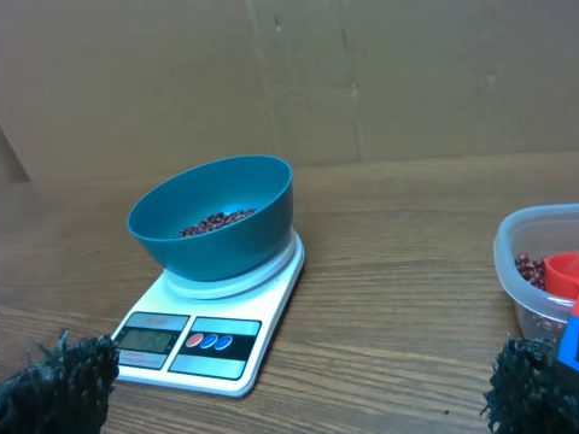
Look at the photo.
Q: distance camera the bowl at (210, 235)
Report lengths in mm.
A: About 326 mm.
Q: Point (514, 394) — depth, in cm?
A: It's 8.6 cm away.
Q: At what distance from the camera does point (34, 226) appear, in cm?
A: It's 71.1 cm away.
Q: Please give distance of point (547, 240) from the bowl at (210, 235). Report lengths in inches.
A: About 10.7 in, straight-line.
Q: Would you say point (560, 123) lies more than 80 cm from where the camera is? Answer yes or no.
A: no
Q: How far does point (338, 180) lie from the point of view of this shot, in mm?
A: 600 mm or so.
